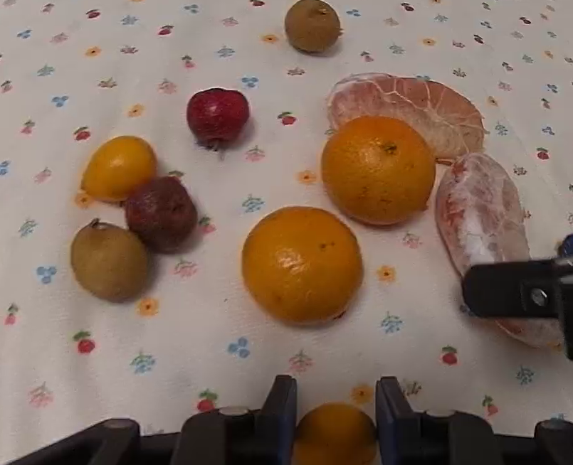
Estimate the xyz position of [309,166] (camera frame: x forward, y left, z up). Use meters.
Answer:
(0.216, -0.009, 0.027)

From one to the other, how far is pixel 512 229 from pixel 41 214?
18.4 centimetres

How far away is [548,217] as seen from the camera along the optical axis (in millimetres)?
225

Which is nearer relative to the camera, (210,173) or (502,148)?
(210,173)

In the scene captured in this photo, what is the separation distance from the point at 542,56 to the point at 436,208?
0.542ft

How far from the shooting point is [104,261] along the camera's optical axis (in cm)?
16.1

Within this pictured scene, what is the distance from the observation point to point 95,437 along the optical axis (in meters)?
0.089

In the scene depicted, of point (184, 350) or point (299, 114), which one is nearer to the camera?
point (184, 350)

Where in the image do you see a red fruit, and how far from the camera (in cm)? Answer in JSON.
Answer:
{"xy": [219, 117], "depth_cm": 20.1}

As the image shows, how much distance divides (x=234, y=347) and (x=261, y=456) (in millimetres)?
77

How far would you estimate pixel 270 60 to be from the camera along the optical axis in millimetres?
245

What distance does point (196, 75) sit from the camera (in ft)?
0.763

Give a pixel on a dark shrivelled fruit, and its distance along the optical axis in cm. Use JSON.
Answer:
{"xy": [160, 214], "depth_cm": 17.3}

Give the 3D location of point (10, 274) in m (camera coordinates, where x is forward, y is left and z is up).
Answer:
(0.173, 0.100, -0.014)

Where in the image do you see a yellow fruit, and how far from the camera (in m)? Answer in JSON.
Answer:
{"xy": [119, 167], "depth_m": 0.181}

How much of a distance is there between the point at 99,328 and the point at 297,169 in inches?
3.91

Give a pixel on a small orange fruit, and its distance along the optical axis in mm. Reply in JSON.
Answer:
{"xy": [334, 446], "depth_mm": 134}

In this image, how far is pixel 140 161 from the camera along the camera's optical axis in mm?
184

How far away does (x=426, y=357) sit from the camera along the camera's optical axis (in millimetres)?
182

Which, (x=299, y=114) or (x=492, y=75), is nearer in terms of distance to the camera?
(x=299, y=114)

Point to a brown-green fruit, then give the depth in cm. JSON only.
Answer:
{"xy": [110, 261], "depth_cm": 16.1}

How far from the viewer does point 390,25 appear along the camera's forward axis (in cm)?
27.5
